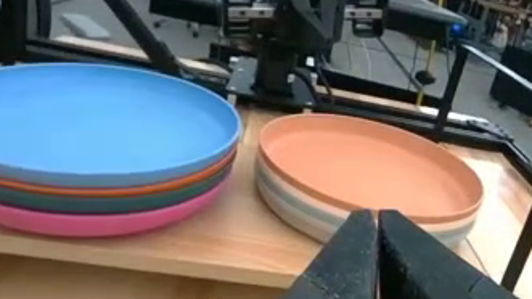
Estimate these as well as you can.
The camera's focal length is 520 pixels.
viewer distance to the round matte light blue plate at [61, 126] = 371 mm
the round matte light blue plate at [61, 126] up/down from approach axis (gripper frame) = 66 mm down
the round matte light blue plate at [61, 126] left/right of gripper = left
